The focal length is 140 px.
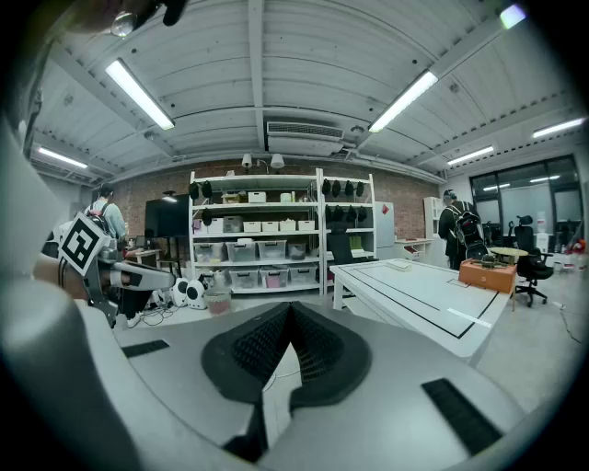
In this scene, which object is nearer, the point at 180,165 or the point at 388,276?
the point at 388,276

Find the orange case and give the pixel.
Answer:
[488,274]

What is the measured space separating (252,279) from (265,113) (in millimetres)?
2625

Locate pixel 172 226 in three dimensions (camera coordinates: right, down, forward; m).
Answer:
(-2.181, -0.141, 2.045)

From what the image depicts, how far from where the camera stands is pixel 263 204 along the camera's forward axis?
194.3 cm

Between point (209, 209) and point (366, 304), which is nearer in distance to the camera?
point (366, 304)

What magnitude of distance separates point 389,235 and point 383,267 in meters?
2.04

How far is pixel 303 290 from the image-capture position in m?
2.30

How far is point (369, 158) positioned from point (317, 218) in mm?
1816

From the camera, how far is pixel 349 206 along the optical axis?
2.19 meters

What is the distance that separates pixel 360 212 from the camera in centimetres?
212.8

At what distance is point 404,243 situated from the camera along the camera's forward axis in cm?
248.5

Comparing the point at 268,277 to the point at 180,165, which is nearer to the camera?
the point at 268,277

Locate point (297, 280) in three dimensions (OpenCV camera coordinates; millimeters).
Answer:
(65, 706, 2090)

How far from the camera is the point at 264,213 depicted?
2.63 metres

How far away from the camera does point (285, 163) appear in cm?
269.3

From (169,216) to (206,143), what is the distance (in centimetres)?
162.3

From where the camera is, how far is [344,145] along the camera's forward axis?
2425 mm
